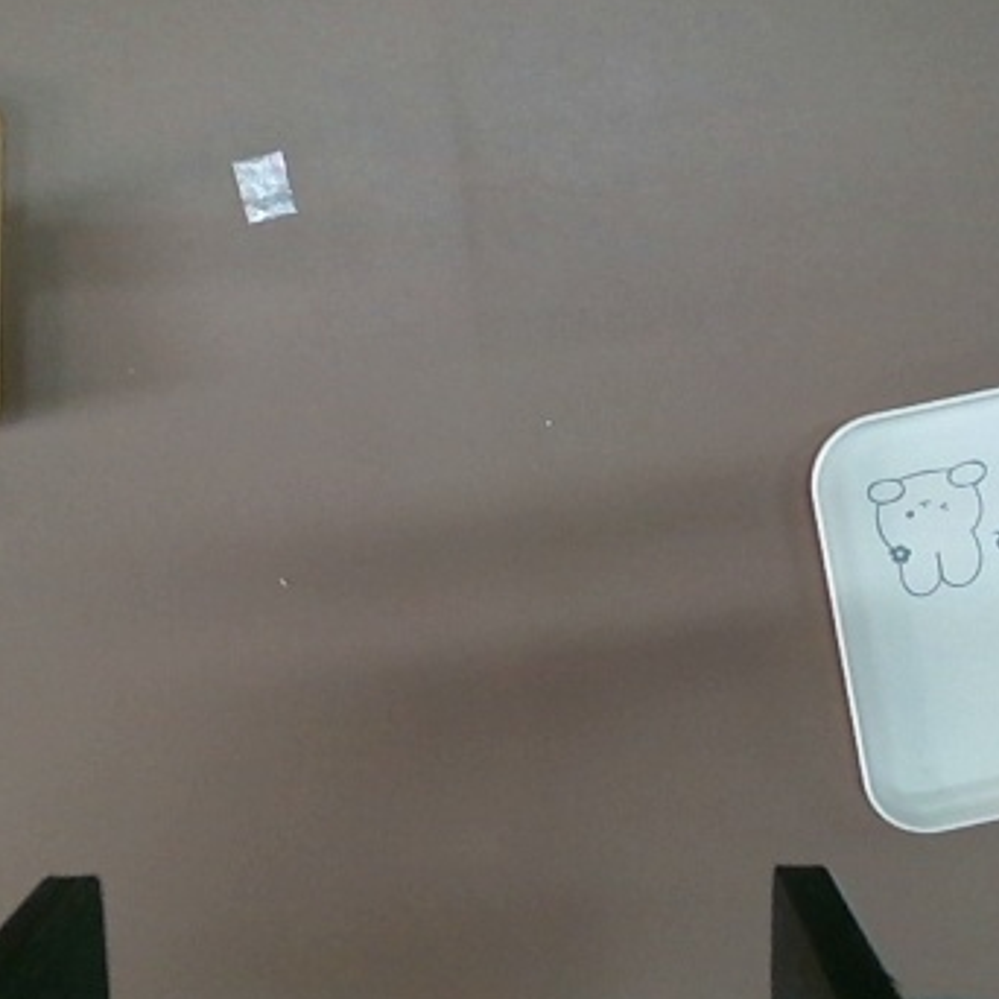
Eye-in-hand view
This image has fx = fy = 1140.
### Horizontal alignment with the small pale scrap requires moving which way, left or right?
left

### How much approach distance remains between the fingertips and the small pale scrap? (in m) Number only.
0.389

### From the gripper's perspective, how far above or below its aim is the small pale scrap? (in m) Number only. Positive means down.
-0.163

